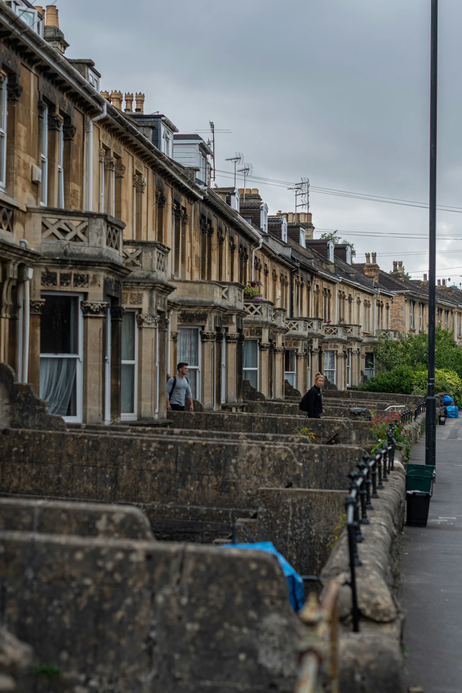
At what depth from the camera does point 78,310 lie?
13.7m

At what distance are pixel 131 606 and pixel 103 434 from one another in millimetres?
5783

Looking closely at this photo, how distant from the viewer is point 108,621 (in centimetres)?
440

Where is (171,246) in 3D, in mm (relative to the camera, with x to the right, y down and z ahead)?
(-1693, -2814, 22828)

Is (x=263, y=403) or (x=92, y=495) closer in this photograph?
(x=92, y=495)

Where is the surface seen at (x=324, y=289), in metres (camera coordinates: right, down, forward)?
(6.00, -3.67, 51.97)

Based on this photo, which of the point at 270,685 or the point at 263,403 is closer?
the point at 270,685

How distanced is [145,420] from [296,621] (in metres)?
12.6

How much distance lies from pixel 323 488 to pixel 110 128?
418 inches

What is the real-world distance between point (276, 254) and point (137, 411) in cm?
2267

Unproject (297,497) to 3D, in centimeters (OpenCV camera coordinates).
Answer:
(71, 161, 866)

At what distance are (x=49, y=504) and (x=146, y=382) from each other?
11.5m

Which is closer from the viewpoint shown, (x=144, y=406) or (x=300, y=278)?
(x=144, y=406)

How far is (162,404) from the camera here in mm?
17672

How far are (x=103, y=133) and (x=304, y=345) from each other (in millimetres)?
24515

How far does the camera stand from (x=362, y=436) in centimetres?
1727

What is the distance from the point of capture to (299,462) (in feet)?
33.4

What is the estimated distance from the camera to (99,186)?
17531 millimetres

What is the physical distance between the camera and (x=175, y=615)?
14.3 ft

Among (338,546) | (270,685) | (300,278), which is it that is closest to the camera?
(270,685)

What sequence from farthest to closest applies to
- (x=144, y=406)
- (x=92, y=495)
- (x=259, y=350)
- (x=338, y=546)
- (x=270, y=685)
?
(x=259, y=350) → (x=144, y=406) → (x=92, y=495) → (x=338, y=546) → (x=270, y=685)

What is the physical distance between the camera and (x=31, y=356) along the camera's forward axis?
1327 centimetres

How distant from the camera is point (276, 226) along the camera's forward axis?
47.1 m
